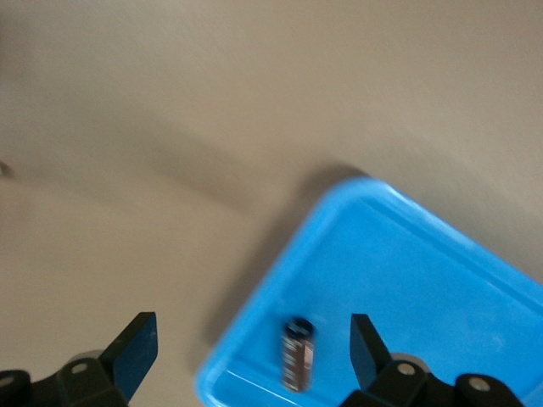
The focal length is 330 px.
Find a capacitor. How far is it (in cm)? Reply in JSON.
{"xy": [297, 354], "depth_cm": 28.9}
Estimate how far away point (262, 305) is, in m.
0.268
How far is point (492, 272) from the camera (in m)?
0.266
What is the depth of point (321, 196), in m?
0.270
